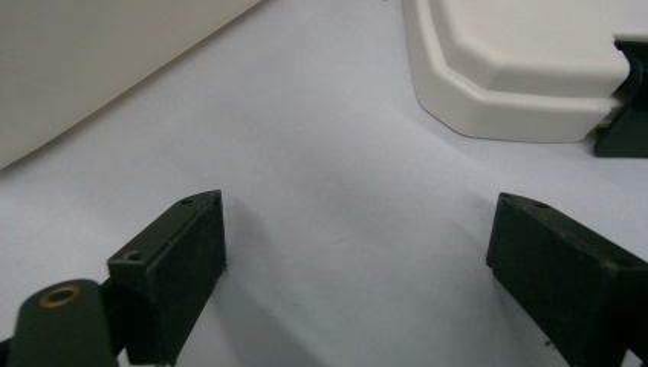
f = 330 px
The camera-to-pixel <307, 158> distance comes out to 117 mm.
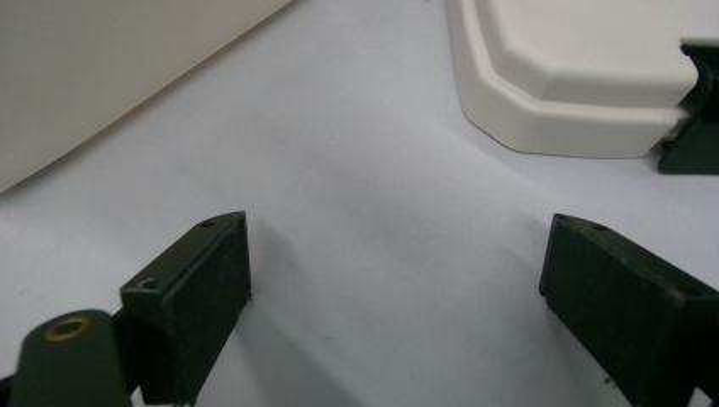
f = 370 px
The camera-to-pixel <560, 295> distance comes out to 79 mm.
